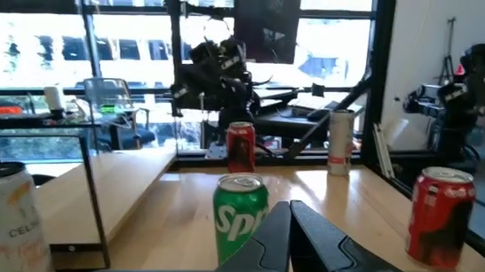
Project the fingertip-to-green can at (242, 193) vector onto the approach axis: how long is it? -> 151 mm
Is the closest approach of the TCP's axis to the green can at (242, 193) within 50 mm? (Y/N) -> N
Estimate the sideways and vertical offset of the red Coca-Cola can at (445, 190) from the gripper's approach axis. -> right by 209 mm; down by 91 mm
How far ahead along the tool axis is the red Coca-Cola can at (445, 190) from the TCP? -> 209 mm
